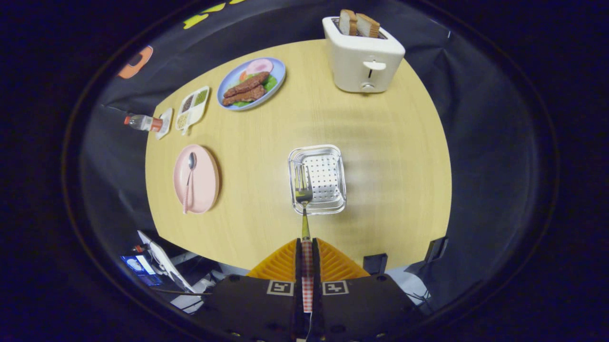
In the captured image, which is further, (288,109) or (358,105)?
(288,109)

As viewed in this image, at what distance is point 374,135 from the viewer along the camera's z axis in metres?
0.283

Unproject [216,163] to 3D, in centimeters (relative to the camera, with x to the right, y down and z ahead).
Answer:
(-23.8, -3.5, 34.1)

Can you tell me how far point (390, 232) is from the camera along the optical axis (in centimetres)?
27.0

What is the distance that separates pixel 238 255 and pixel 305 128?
40.2cm

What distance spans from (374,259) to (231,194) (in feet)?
1.210

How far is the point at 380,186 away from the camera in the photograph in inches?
10.95

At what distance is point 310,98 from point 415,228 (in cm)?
41.3

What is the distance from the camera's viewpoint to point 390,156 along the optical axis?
10.89 inches

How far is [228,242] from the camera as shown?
330mm

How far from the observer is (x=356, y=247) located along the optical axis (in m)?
0.279

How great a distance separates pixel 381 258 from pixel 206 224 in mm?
460

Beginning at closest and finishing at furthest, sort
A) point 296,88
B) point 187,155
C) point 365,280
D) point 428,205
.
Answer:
point 365,280, point 428,205, point 296,88, point 187,155

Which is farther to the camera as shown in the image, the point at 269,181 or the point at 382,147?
the point at 269,181

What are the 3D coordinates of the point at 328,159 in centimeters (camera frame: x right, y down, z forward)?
(3.6, -3.2, 28.4)

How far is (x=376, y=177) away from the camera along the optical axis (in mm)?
280

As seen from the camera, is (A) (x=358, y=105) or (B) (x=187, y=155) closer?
(A) (x=358, y=105)

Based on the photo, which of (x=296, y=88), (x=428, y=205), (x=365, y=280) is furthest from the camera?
(x=296, y=88)

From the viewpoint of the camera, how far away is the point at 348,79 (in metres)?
0.232

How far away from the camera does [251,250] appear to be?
0.319 metres

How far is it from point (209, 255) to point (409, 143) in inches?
25.78

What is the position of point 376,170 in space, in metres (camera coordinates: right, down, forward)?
(0.133, -0.011, 0.281)
